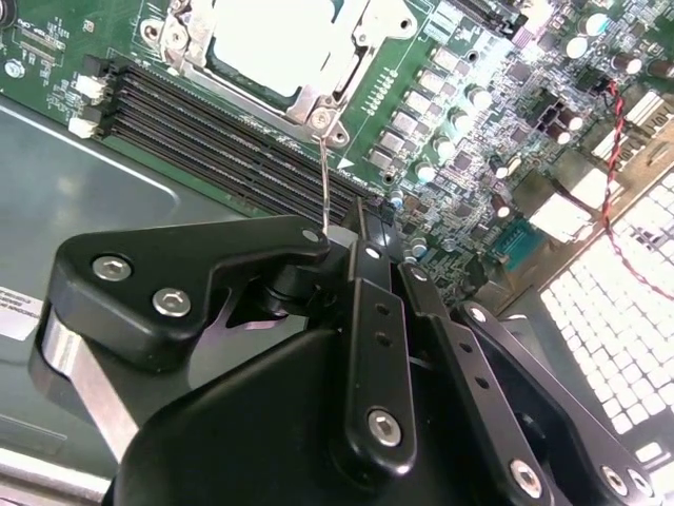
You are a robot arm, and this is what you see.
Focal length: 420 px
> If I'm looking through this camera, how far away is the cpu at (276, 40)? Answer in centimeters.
Roughly 17.2 cm
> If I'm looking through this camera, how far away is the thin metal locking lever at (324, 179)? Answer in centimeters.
Roughly 20.7 cm
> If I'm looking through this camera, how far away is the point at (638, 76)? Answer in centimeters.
Roughly 17.5 cm
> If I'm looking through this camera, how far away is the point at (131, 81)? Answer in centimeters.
Roughly 18.9 cm
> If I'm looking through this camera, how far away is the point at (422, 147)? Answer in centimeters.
Roughly 20.1 cm
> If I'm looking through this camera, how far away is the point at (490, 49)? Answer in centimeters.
Roughly 17.6 cm
